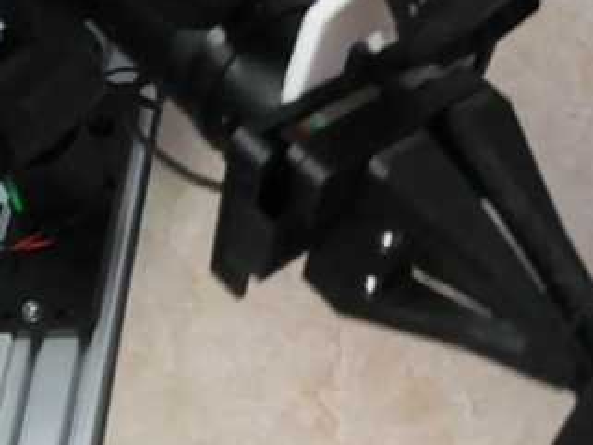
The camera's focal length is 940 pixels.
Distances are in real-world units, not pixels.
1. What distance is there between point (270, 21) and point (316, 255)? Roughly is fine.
7 cm
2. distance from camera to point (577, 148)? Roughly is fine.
57 cm
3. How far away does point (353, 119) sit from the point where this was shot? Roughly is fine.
25 cm
